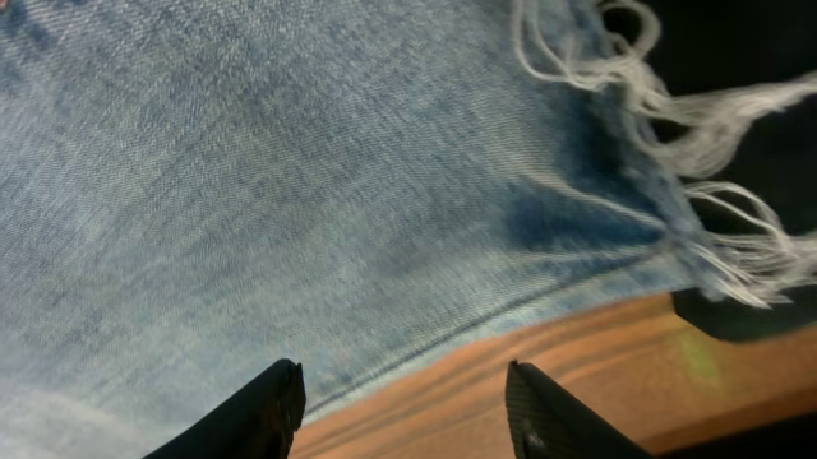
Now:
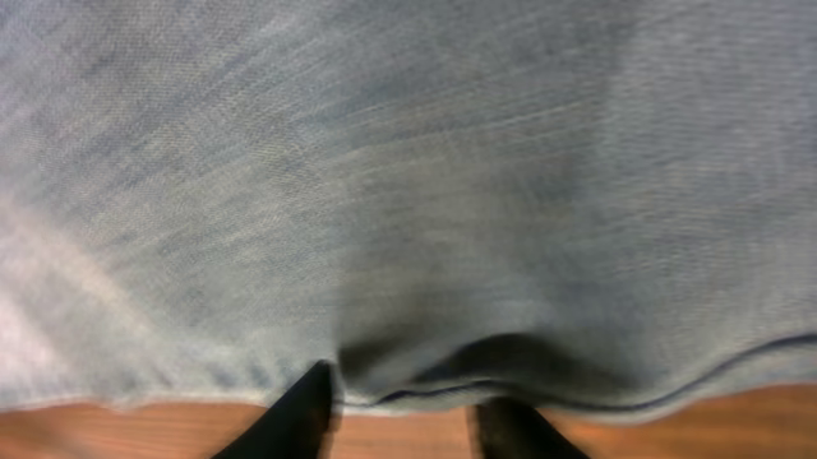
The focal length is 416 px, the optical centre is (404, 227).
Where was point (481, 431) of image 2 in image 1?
on the gripper
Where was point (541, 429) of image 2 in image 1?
on the gripper
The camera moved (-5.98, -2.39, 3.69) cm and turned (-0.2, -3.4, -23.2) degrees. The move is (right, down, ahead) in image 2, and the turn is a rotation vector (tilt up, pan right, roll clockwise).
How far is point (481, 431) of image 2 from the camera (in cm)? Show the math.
In image 1: it moves with the camera, so can't triangulate
Depth ≈ 8.4 cm
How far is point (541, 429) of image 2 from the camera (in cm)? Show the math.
In image 1: it moves with the camera, so can't triangulate
Depth ≈ 6.2 cm
